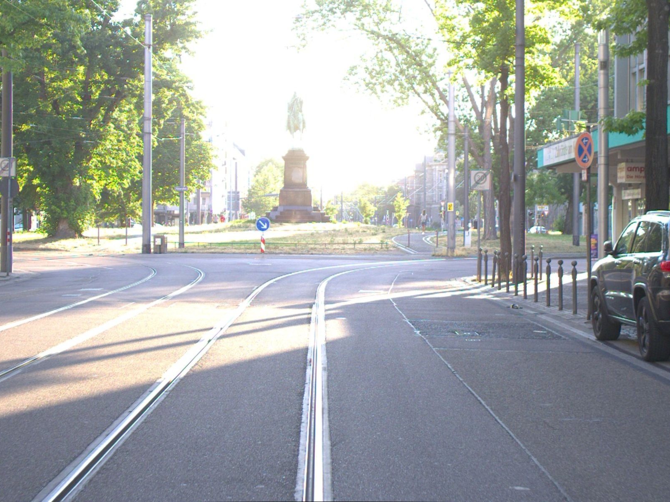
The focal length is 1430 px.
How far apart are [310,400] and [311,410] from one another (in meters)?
0.69

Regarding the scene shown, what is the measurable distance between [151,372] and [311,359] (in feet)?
7.79

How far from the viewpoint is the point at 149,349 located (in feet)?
57.3

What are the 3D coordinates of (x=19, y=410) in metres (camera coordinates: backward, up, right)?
(-11.78, -1.30, -2.59)

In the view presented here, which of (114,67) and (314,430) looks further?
(114,67)

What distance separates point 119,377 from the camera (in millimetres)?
14241

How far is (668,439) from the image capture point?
10709 millimetres

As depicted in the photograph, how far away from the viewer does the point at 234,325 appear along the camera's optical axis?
22029 millimetres

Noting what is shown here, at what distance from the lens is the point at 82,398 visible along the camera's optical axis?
12.6m

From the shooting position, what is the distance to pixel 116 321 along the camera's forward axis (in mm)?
22132

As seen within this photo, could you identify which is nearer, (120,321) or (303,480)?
(303,480)

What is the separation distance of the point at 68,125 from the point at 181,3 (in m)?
9.65

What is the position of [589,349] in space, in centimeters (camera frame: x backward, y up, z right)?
(-1848, -127, 327)

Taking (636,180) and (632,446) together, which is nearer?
(632,446)

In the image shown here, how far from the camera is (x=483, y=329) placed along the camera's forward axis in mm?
21239

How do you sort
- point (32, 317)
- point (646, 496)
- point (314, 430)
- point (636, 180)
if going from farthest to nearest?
point (636, 180)
point (32, 317)
point (314, 430)
point (646, 496)

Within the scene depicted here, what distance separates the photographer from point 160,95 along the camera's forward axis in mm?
78953

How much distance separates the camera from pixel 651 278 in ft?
56.9

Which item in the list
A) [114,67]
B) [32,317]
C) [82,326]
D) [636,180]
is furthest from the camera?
[114,67]

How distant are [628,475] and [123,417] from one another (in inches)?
167

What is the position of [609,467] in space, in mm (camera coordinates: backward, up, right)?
(-9363, -1399, 1782)

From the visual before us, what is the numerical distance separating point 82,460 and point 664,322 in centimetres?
927

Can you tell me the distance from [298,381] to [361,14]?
6659 centimetres
